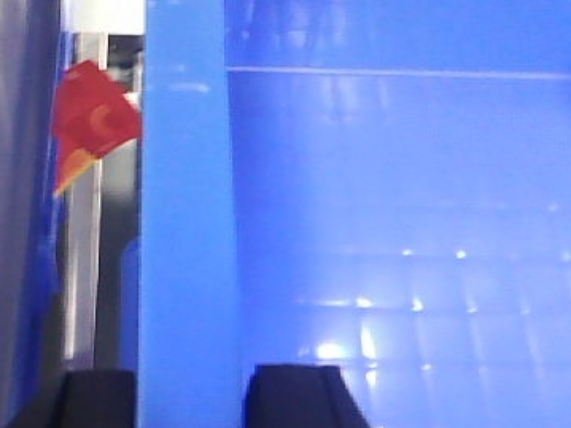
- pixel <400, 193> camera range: 33 cm
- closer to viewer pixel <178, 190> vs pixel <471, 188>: pixel <178, 190>
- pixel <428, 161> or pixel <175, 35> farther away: pixel <428, 161>
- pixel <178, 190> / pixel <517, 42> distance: 25 cm
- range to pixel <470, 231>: 33 cm
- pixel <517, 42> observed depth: 35 cm
